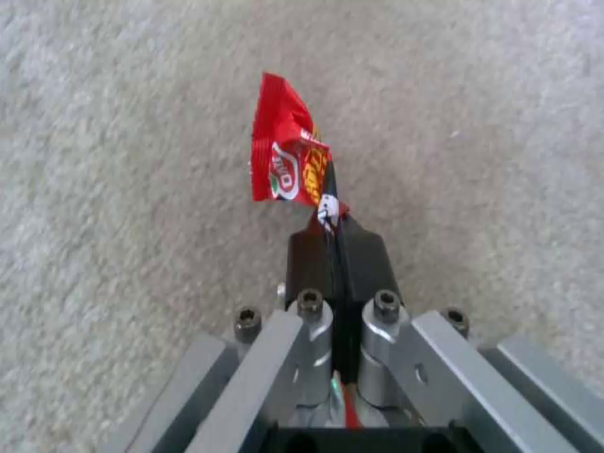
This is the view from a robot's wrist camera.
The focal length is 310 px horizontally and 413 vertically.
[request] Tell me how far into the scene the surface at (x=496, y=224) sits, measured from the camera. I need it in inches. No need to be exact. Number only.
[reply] 6
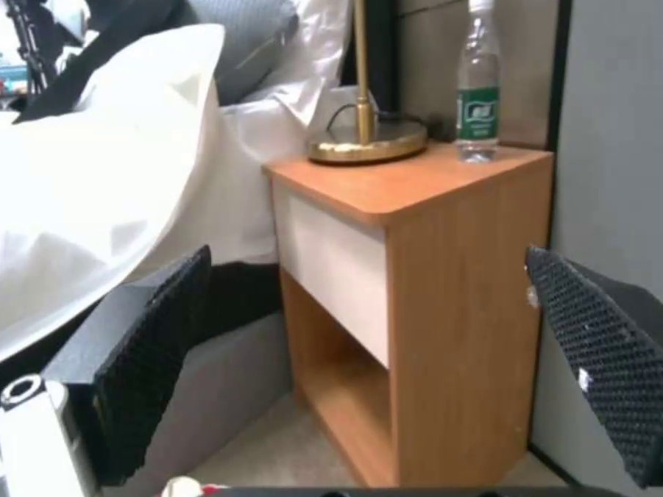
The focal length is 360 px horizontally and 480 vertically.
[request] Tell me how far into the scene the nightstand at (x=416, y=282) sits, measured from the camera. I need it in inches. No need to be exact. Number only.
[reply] 17
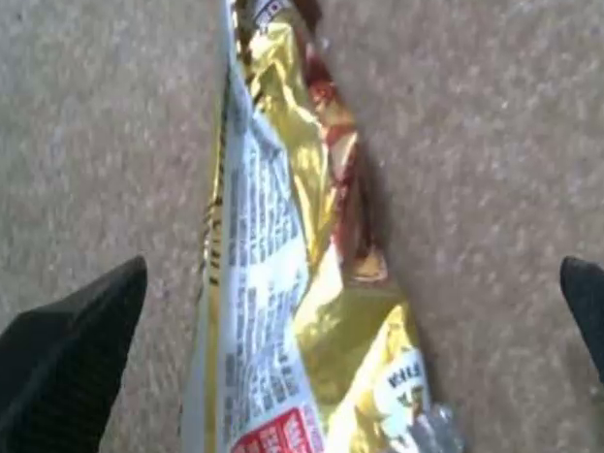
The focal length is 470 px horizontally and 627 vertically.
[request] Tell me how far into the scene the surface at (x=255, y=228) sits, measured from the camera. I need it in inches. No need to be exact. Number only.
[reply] 6
